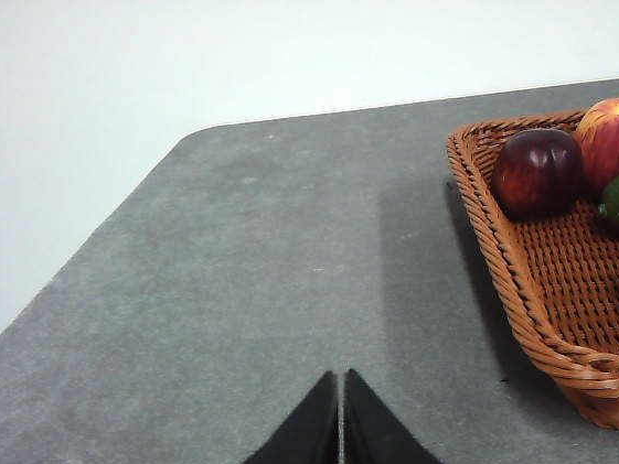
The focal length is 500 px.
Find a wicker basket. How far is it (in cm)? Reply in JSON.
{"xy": [557, 270], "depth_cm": 32.0}
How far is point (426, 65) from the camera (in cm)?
66.8
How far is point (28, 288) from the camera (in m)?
0.86
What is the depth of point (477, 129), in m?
0.41
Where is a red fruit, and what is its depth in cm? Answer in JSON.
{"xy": [537, 175], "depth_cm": 34.2}
